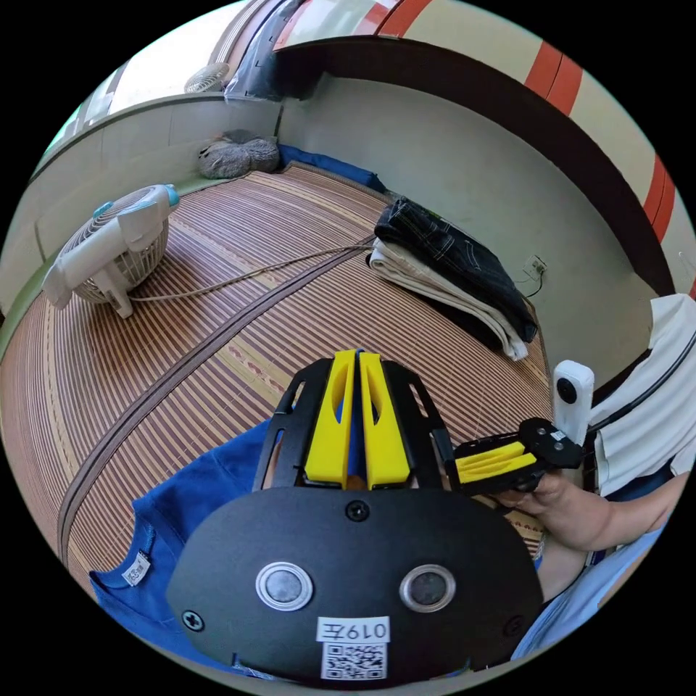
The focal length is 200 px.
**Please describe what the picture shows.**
A fisheye view shows a black gripper with yellow fingers above a bed covered by a striped mat, with a blue garment, folded clothes and a fan on it, while a person at the right holds a second gripper.

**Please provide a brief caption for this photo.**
Handheld grippers above clothing on a bed

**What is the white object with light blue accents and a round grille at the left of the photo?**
It is an electric fan.

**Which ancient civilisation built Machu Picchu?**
The Inca civilisation

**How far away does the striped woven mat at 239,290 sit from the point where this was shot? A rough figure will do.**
approx. 46 cm

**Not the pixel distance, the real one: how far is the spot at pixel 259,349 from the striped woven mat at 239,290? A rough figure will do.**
approx. 19 cm

